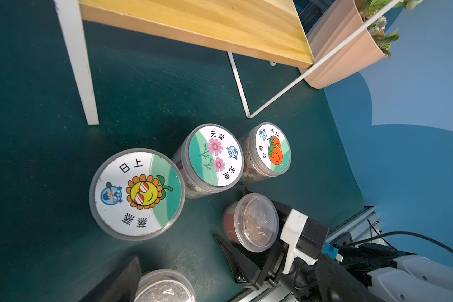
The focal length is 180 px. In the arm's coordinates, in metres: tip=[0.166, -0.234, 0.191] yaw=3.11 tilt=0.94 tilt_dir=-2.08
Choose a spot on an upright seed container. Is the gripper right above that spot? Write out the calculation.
Upright seed container: at (253, 224)
Going straight down, the gripper lands at: (158, 235)
Offset right in the picture ≈ 0.120 m
Offset up in the picture ≈ 0.012 m
Picture right, in the arm's axes = (cos(yaw), sin(yaw)) = (cos(3.11), sin(3.11)) = (-1.000, 0.032)
Picture up, in the arm's axes = (-sin(yaw), cos(yaw)) = (-0.032, -1.000)
Move = offset right * picture right + offset up * picture up = 0.120 * (-1.000, 0.032) + 0.012 * (-0.032, -1.000) = (-0.120, -0.008) m
Goal = tip + move = (0.166, -0.234) + (-0.120, -0.008) = (0.046, -0.242) m
Distance to move = sqrt((-0.120)^2 + (-0.008)^2) = 0.120 m
Lined up (within 0.02 m)? 0.120 >= 0.02, so no
